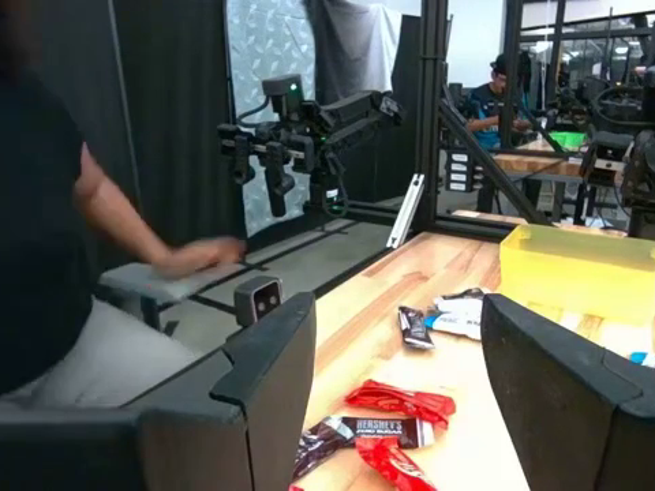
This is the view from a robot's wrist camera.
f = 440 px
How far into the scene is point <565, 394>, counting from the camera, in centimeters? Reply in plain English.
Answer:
The z-distance from the camera to point <565, 394> is 7 cm.
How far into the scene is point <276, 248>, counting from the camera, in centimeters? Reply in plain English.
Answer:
The z-distance from the camera to point <276, 248> is 342 cm.
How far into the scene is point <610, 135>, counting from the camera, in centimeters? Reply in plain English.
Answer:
The z-distance from the camera to point <610, 135> is 47 cm.
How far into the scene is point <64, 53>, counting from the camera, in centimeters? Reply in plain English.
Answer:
The z-distance from the camera to point <64, 53> is 182 cm.
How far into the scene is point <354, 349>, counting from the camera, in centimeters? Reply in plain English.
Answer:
The z-distance from the camera to point <354, 349> is 45 cm.
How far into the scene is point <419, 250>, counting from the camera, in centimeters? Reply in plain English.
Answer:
The z-distance from the camera to point <419, 250> is 73 cm.
